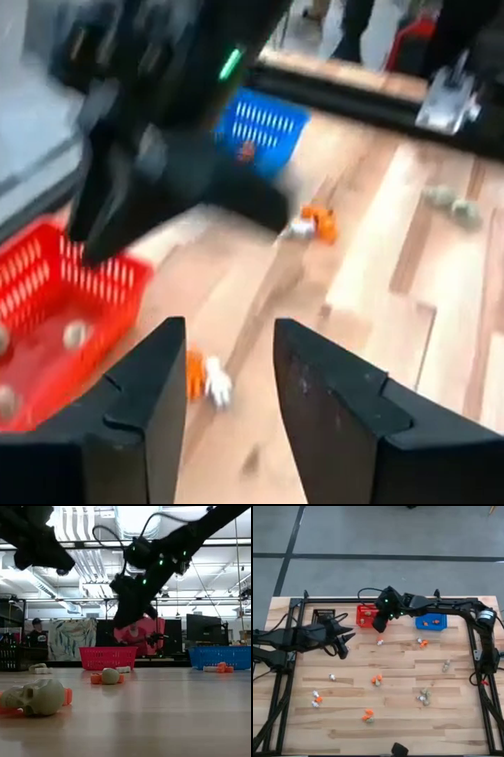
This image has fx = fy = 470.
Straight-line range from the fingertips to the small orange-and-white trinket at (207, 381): 23 centimeters.
